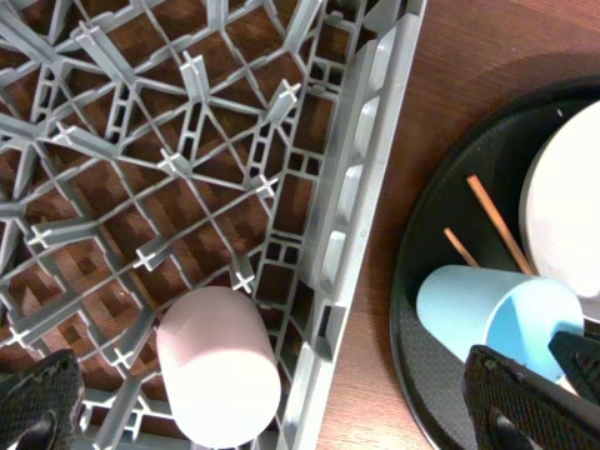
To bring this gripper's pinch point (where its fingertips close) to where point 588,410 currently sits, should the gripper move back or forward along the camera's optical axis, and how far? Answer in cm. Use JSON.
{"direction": "back", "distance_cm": 2.8}

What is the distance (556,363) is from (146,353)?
281 mm

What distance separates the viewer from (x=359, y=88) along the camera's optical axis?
259 millimetres

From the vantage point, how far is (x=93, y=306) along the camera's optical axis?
291mm

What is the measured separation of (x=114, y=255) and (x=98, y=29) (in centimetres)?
15.1

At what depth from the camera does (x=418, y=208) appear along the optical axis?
12.46 inches

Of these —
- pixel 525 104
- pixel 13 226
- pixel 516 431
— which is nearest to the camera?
pixel 516 431

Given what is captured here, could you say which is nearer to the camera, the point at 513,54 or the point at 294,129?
the point at 294,129

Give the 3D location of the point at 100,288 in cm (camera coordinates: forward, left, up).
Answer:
(29.1, 14.8, -4.7)

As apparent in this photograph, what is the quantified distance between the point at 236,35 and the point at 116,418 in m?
0.271

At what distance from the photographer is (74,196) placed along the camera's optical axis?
0.276 meters

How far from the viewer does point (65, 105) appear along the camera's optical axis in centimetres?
26.4

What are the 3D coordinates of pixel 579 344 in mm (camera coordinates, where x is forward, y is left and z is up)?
(254, -169, -72)

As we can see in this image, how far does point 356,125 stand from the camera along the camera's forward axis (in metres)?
0.247

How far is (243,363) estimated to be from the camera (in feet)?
0.672

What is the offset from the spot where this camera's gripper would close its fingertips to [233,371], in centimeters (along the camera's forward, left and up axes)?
(10.9, 2.7, -4.0)

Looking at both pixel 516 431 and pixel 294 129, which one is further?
pixel 294 129

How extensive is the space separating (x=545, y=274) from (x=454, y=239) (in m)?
0.088

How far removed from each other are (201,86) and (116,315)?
0.178 meters

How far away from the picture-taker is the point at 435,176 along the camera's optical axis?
12.56 inches

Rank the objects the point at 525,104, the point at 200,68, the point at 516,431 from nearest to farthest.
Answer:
the point at 516,431, the point at 200,68, the point at 525,104

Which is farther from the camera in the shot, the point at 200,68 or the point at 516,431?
the point at 200,68

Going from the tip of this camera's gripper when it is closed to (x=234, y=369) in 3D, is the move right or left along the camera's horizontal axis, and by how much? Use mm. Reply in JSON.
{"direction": "left", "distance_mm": 27}

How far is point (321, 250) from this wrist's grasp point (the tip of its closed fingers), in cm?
16.6

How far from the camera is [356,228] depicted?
0.713 feet

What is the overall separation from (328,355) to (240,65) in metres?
0.208

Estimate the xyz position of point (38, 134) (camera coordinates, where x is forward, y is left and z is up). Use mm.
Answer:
(264, 178, 62)
